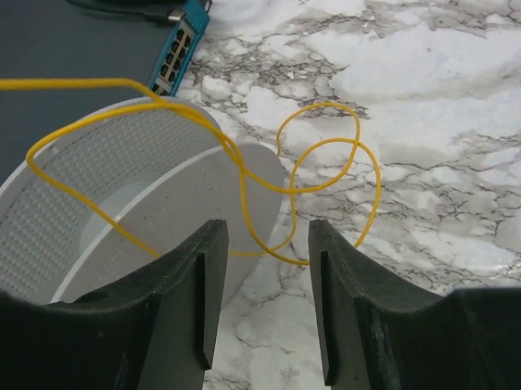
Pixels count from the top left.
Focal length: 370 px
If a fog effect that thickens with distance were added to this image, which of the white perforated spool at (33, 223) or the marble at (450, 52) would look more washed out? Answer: the marble
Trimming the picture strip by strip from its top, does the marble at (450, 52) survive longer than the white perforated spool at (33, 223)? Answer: no
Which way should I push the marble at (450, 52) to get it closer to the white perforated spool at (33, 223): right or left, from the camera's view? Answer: left
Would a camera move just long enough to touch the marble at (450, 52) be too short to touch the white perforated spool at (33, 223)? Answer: no
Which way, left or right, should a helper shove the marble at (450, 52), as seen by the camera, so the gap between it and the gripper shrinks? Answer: left
